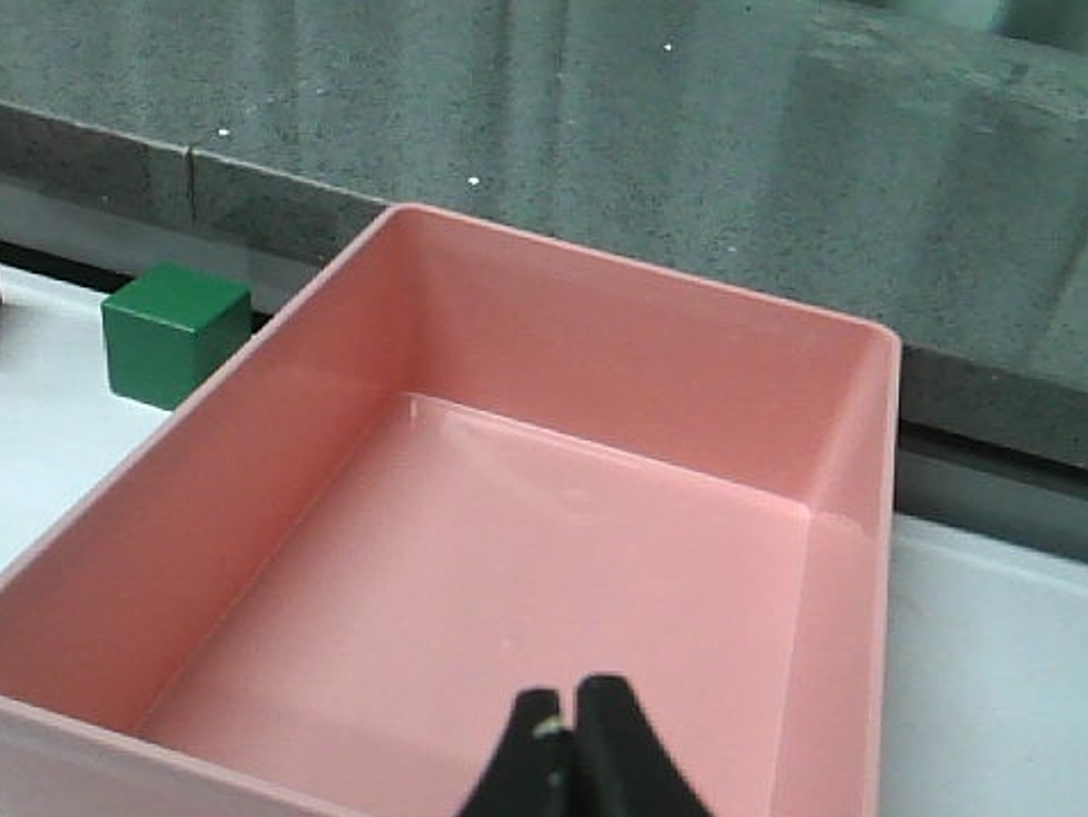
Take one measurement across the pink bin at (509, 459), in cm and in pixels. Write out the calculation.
Real size ≈ 25.3 cm
Edges: (0, 576), (884, 619)
Size in the image = √((884 - 0)² + (619 - 576)²) = 885 px
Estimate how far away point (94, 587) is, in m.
0.337
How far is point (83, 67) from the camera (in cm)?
60.5
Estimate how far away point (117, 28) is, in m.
0.658
